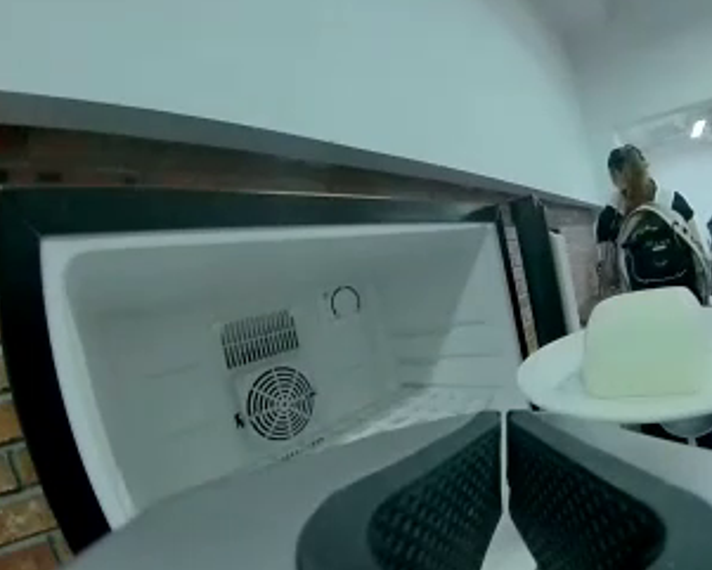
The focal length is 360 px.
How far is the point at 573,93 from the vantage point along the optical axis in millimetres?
2173

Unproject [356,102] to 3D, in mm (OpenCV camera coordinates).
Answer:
(-18, -352, 671)

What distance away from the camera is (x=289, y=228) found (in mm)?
220

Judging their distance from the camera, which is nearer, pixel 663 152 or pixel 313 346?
pixel 313 346

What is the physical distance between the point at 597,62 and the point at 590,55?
0.312 feet

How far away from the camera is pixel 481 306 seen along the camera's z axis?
39.3 cm

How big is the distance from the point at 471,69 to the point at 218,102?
905 millimetres

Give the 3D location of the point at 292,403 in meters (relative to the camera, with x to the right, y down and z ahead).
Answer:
(-0.076, 0.133, 0.424)

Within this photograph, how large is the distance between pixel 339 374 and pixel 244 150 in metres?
0.39

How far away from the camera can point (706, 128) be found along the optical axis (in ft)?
7.15

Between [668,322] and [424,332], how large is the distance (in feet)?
1.15

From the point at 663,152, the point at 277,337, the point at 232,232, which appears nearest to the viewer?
the point at 232,232

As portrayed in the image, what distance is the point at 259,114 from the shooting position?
535 mm

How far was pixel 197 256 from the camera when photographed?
210mm

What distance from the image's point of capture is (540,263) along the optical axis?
35.3 centimetres

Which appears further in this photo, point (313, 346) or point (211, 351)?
point (313, 346)

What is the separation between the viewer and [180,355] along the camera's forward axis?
0.37 m

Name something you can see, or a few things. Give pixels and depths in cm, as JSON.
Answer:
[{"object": "pale block", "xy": [646, 346], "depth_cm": 11.8}]
